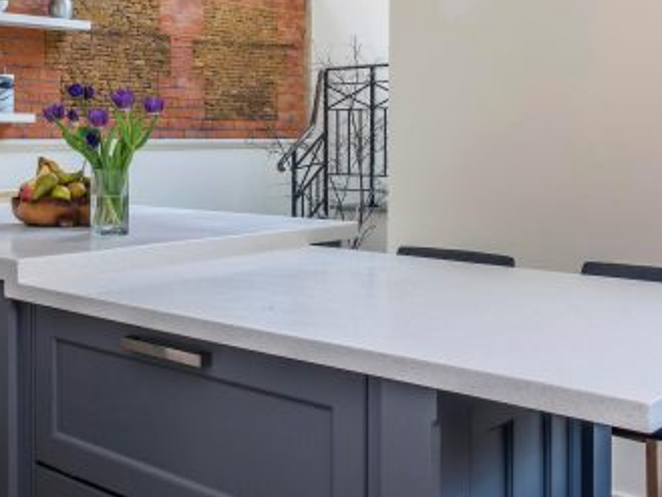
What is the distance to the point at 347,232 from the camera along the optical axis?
301cm

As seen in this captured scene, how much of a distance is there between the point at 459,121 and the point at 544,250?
567mm

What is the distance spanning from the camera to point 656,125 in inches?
130

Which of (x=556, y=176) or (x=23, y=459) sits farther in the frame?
(x=556, y=176)

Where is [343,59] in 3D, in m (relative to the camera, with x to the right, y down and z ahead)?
(0.08, -1.55, 8.33)

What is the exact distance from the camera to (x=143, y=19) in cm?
712

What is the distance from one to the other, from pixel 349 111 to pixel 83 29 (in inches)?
98.5

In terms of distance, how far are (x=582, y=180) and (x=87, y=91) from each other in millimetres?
1689

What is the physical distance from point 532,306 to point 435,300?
19 cm

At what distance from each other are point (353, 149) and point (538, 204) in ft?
15.4

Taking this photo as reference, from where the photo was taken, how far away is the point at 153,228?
9.64 feet

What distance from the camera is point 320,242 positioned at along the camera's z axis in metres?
2.98

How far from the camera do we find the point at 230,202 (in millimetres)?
7900

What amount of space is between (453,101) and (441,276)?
1484 millimetres

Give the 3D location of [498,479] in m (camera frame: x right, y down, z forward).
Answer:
(0.27, 0.38, 1.71)

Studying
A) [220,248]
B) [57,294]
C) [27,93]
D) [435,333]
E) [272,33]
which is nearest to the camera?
[435,333]

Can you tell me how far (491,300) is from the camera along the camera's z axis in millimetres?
2050

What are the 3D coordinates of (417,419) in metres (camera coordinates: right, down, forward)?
(0.12, 0.25, 1.51)

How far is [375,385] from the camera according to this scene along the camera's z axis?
1.57 meters

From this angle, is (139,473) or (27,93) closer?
(139,473)

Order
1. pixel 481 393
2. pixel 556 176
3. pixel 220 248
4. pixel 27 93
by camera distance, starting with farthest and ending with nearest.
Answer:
1. pixel 27 93
2. pixel 556 176
3. pixel 220 248
4. pixel 481 393

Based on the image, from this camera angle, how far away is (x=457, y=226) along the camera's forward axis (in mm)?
3787

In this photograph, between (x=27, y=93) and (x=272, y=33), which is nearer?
(x=27, y=93)
